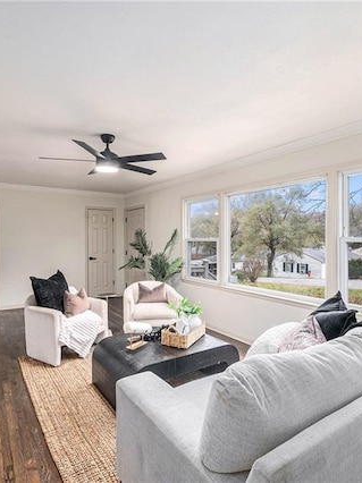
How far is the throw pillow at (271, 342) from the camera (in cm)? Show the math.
Edge pixels: (244, 357), (299, 322)
Physical span ≈ 44.1 cm
Span in pixels = √((299 - 244)² + (357 - 322)²) = 65 px
Focal length ≈ 310 px
Distance = focal length × physical span / span in pixels = 310 × 44.1 / 65 = 210.3 cm
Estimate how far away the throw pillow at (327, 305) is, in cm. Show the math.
Edge pixels: (310, 314), (343, 299)
Physical span ≈ 25.2 cm
Span in pixels = √((343 - 310)² + (314 - 299)²) = 36 px
Distance = focal length × physical span / span in pixels = 310 × 25.2 / 36 = 217.0 cm
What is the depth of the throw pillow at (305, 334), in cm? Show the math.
Edge pixels: (278, 351), (324, 335)
Physical span ≈ 29.5 cm
Span in pixels = √((324 - 278)² + (351 - 335)²) = 49 px
Distance = focal length × physical span / span in pixels = 310 × 29.5 / 49 = 186.6 cm
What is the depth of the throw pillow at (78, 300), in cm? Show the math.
Edge pixels: (68, 290), (68, 316)
Physical span ≈ 29.4 cm
Span in pixels = 316 - 290 = 26 px
Distance = focal length × physical span / span in pixels = 310 × 29.4 / 26 = 350.5 cm
